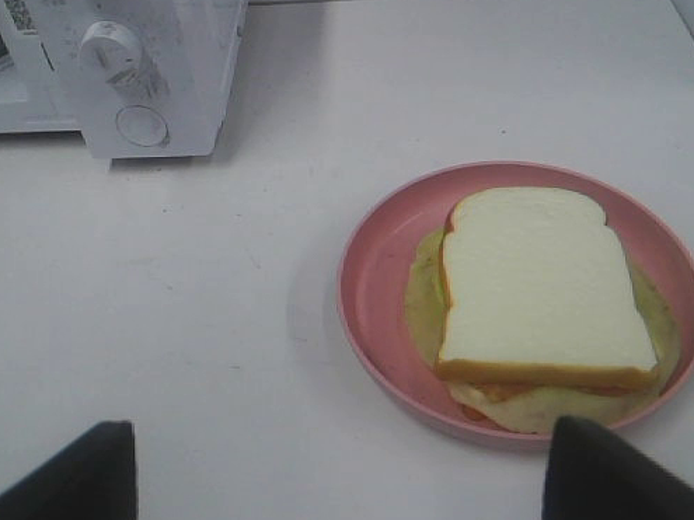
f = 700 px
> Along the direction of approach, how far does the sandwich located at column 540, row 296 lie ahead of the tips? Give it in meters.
0.248 m
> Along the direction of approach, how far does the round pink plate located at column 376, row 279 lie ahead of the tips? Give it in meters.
0.322 m
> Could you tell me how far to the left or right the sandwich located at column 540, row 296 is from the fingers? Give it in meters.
right: 0.113 m
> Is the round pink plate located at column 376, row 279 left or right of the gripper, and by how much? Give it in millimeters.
right: 30 mm
